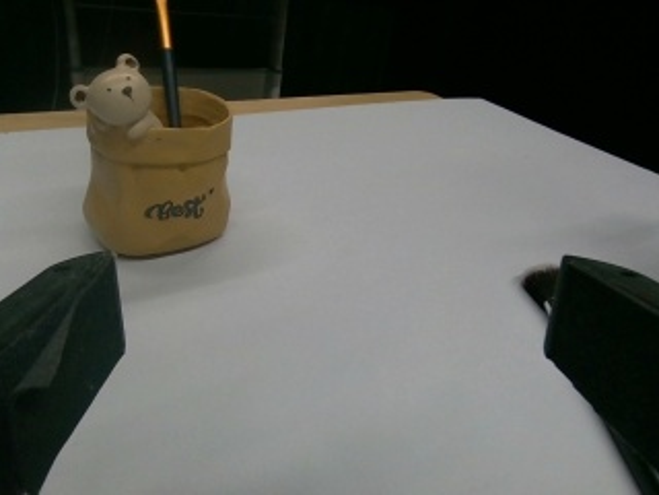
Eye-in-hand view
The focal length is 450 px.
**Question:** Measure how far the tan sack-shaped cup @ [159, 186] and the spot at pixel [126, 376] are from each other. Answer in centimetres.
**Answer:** Roughly 10 cm

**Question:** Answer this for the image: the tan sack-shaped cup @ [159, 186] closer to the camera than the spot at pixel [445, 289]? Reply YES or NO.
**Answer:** YES

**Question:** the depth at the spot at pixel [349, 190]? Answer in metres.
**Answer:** Roughly 0.36 m

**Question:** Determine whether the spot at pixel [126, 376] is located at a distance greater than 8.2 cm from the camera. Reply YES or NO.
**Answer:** YES

